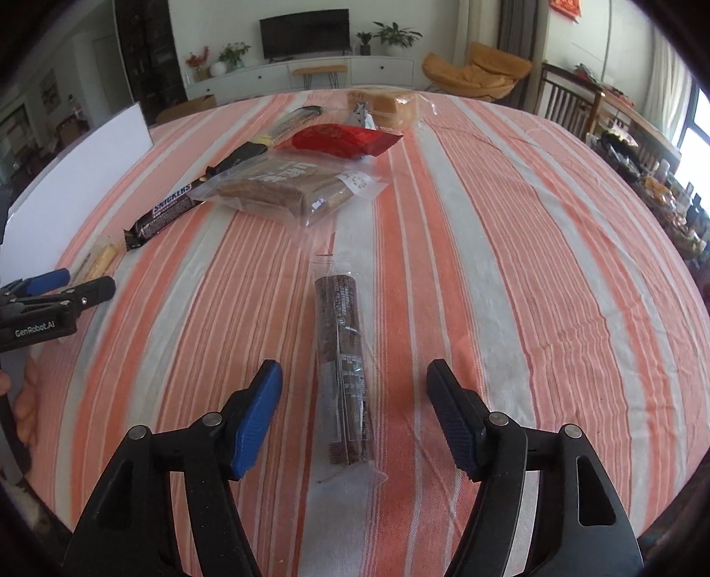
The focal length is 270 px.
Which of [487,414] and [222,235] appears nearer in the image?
[487,414]

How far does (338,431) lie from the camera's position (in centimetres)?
9.4

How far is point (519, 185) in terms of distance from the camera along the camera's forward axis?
0.218 m

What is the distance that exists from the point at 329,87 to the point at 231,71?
1062mm

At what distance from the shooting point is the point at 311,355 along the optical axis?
0.129m

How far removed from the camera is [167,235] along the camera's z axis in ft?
0.624

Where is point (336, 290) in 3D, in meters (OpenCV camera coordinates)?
(-0.007, -0.001, 0.135)

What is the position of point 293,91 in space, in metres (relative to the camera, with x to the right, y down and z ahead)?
(-0.561, -1.971, 2.103)

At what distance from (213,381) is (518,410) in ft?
0.498

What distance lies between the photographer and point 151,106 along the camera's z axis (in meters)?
2.002

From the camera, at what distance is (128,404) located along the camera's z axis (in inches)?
4.25

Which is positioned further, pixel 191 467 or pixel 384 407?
pixel 384 407

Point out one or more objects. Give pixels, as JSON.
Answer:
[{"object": "clear wrapper", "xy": [344, 364]}]

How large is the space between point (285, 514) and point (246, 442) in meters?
0.050

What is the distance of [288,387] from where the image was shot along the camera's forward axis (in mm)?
119

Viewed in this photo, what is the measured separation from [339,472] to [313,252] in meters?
0.124

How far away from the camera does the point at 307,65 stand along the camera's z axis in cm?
189.0

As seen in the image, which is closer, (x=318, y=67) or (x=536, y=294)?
(x=536, y=294)
